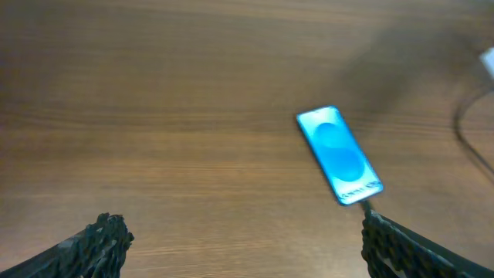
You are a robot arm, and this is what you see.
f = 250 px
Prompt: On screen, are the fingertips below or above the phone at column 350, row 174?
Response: Below.

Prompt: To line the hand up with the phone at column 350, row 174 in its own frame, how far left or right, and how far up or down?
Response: Right: 6.1 in / down: 5.5 in.

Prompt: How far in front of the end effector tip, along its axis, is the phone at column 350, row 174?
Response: 9.6 in.

